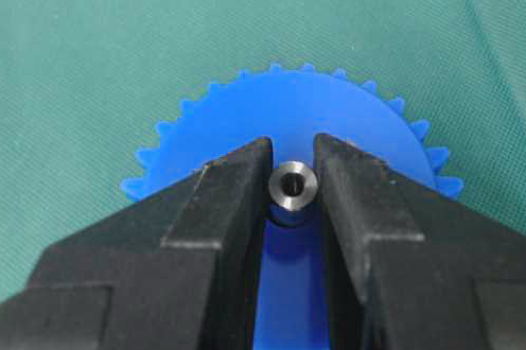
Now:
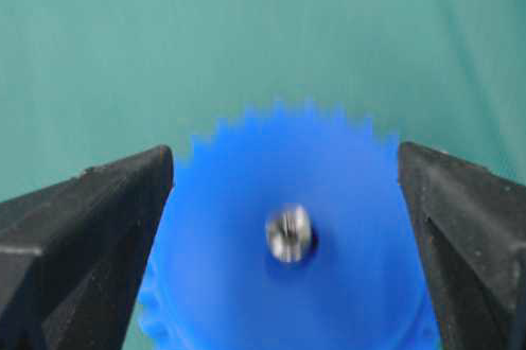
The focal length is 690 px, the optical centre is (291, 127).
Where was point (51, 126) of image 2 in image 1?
[27, 91]
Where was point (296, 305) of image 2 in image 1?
[288, 282]
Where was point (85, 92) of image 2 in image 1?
[63, 55]
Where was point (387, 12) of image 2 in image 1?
out of view
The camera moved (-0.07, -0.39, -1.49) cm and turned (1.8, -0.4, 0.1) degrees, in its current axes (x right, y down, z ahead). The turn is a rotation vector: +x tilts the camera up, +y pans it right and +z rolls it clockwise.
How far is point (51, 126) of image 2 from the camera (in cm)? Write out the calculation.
Match in image 1: (27, 91)
Lens distortion: small
With the camera's turn undone = (27, 91) rotated by (-1.8, 0.4, -0.1) degrees = (33, 113)
Disparity in x = 33 - 51 = -18 px
Pixels from centre = 33 - 291 = -258 px
Depth = (focal length · move right - pixels from centre · move ahead) / disparity = (690 · (-0.07) - (-258) · (-1.49)) / (-18) = (-48.3 - 384.42) / (-18) = -432.72 / (-18) = 24.0 cm
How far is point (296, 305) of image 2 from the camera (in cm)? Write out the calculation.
Match in image 1: (288, 282)
Lens distortion: small
With the camera's turn undone = (288, 282) rotated by (-1.8, 0.4, -0.1) degrees = (293, 305)
Disparity in x = 293 - 296 = -3 px, too small to triangulate
Depth by eye ≈ 15.9 cm
